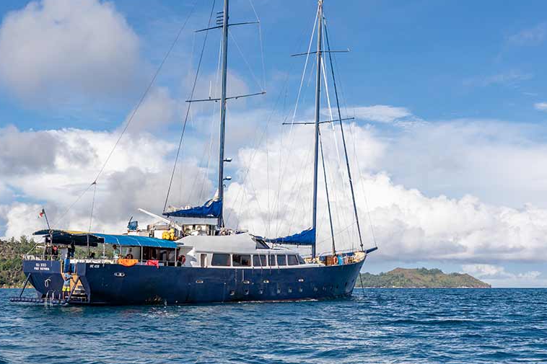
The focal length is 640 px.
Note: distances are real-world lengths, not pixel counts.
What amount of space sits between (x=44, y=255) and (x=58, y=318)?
9.82 m

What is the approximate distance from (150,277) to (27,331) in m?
13.7

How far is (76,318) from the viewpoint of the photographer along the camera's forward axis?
35878 millimetres

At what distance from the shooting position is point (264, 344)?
26.1m

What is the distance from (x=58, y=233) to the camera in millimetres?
43125

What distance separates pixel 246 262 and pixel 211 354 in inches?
1120

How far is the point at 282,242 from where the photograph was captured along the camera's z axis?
6207 cm

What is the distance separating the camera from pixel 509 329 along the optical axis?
118ft

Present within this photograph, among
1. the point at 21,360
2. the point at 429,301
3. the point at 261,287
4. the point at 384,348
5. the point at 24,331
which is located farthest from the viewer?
the point at 429,301

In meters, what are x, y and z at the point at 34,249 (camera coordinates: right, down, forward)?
(-18.26, 5.20, 47.91)

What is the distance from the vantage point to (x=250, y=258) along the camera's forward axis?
51461mm

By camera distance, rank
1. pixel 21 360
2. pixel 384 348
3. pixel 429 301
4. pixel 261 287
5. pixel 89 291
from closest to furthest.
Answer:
pixel 21 360 < pixel 384 348 < pixel 89 291 < pixel 261 287 < pixel 429 301

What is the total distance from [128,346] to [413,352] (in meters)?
10.9

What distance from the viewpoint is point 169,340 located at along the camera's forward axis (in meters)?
26.7

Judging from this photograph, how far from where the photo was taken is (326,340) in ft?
90.8

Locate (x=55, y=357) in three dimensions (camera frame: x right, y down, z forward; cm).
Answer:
(-752, 608, 2162)

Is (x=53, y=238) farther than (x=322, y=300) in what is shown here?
No

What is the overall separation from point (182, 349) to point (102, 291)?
1996 centimetres

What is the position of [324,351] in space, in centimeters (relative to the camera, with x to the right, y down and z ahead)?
(189, 635, 2401)

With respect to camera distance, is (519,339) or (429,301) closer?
(519,339)

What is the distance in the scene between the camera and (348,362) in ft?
70.7

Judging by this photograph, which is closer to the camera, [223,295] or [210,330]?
[210,330]

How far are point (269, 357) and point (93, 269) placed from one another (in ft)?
72.1
